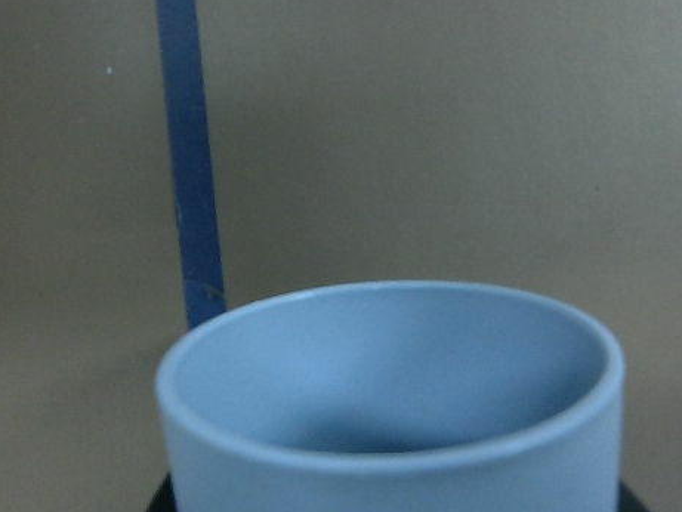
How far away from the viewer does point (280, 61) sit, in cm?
From the viewpoint of this photo, point (280, 61) is 18.1 cm away.
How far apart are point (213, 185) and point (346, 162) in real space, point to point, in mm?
The distance of point (213, 185) from point (346, 162) is about 36 mm.
